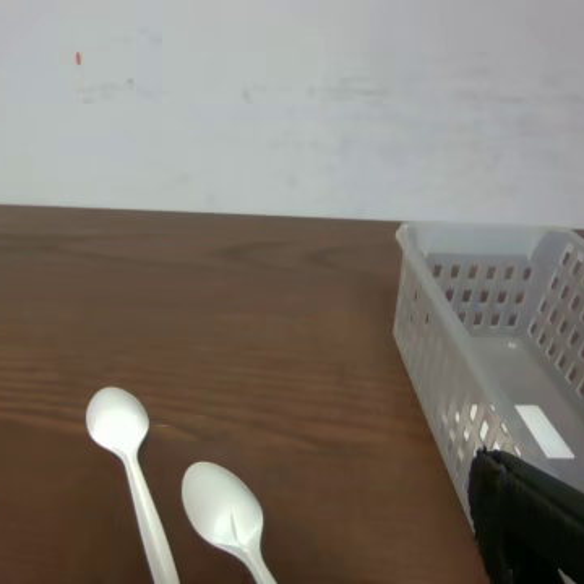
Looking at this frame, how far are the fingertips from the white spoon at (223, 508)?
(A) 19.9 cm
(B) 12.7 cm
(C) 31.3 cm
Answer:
(A) 19.9 cm
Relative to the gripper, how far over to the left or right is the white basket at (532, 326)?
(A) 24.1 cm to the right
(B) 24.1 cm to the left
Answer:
(A) 24.1 cm to the right
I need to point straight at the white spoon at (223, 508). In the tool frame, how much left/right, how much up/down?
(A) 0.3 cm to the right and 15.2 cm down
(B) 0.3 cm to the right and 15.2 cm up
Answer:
(A) 0.3 cm to the right and 15.2 cm down
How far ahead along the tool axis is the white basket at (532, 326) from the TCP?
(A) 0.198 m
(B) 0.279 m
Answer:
(B) 0.279 m
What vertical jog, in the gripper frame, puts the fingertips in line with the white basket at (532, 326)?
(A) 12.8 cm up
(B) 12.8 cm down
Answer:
(B) 12.8 cm down
